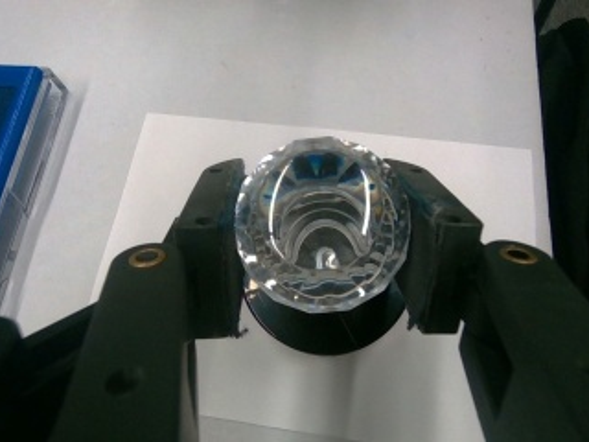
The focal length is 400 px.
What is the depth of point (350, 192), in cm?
10.2
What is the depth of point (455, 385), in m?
0.120
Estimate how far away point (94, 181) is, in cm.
15.1
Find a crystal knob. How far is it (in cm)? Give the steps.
Location: (321, 207)
Endpoints: (323, 139), (323, 312)
Size in the image = 312 - 139 = 173 px
Actual size ≈ 4.3 cm
Distance from the camera = focal length × actual size / size in the image = 400 × 4.3 / 173 = 9.9 cm
